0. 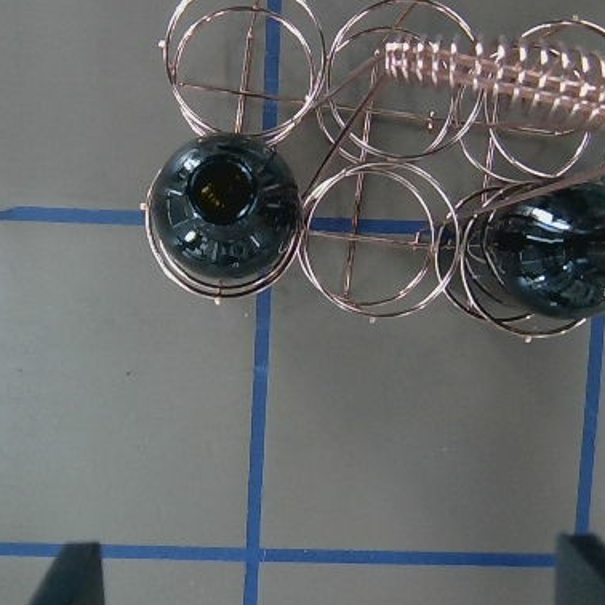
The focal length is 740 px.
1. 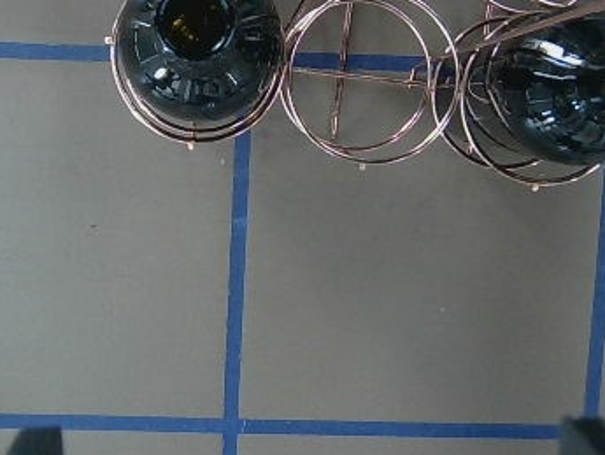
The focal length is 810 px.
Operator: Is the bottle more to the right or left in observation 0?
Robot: Right.
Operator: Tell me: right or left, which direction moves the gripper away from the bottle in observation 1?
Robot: Right.
